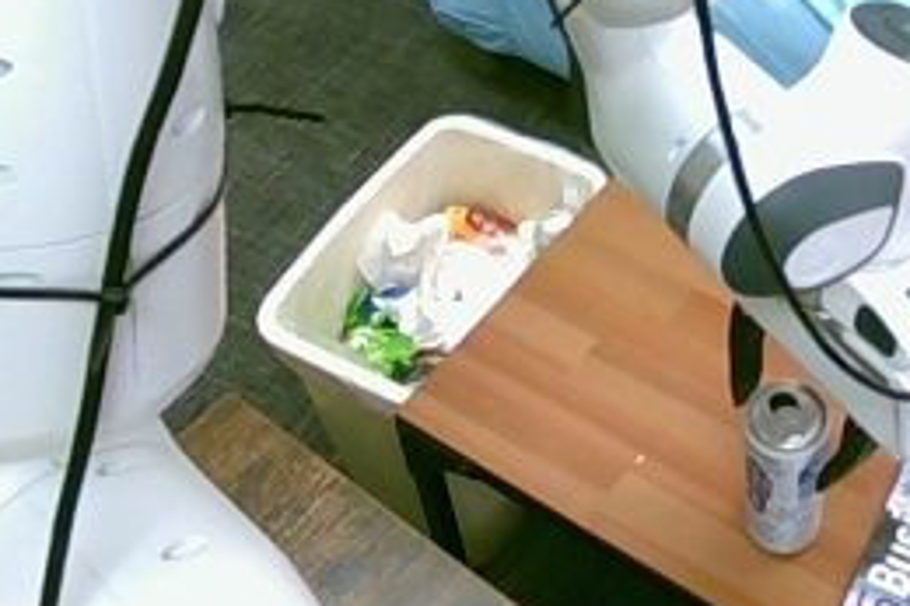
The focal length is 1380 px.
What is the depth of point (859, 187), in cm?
68.4
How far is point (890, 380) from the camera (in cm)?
80.6
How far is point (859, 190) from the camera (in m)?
0.684
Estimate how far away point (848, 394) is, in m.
0.839
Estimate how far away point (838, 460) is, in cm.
88.4
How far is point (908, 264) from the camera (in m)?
0.783
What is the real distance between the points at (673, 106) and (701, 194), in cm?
5.1
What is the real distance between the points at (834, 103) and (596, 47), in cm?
12.2
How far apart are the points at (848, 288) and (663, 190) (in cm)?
13.5
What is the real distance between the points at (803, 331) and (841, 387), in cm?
4.2
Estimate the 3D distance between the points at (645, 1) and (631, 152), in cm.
21.8
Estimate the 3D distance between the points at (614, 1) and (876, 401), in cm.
39.2
